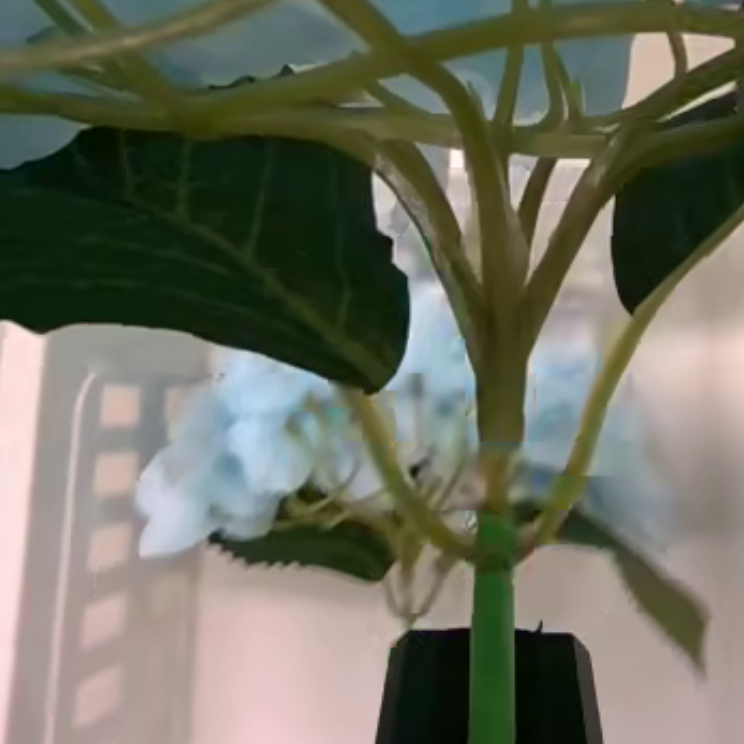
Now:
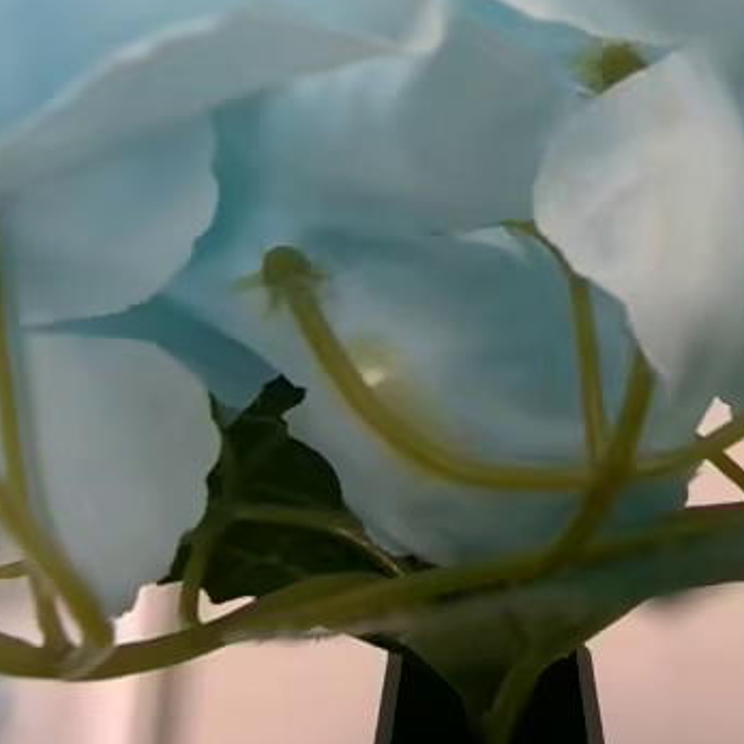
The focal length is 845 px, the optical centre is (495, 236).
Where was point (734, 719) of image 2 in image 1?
out of view
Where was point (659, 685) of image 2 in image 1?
out of view
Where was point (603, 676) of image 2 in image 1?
out of view
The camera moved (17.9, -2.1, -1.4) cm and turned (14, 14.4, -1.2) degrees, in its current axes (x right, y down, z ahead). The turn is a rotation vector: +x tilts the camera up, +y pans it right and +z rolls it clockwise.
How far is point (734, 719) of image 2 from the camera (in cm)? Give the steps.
Same point in image 1: out of view, so can't triangulate
Estimated depth ≈ 37.1 cm
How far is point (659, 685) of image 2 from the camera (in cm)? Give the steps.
Same point in image 1: out of view, so can't triangulate
Estimated depth ≈ 37.3 cm
